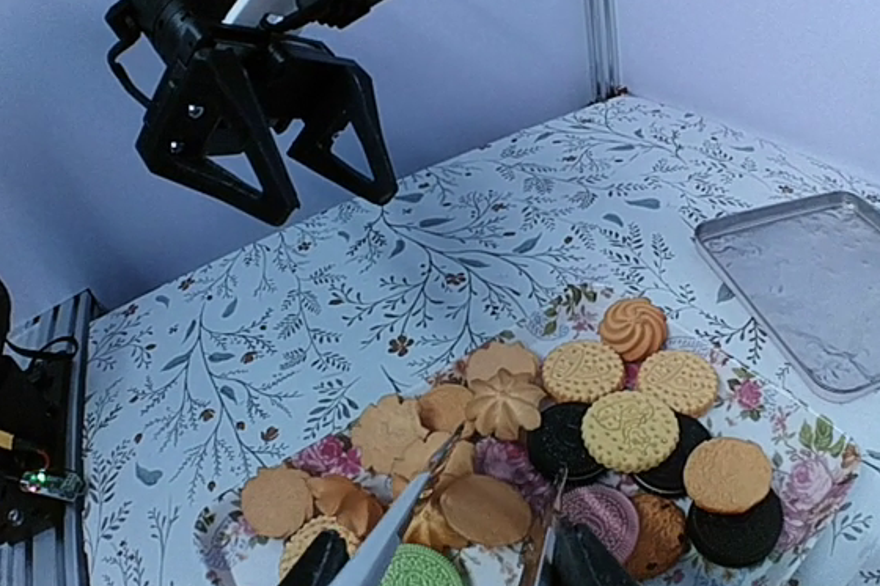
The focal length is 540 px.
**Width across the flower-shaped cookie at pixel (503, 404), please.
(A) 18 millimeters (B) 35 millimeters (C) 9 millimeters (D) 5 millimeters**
(B)

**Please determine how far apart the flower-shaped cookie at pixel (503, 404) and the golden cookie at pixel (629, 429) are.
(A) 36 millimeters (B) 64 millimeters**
(B)

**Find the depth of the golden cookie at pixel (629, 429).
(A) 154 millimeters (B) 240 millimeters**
(B)

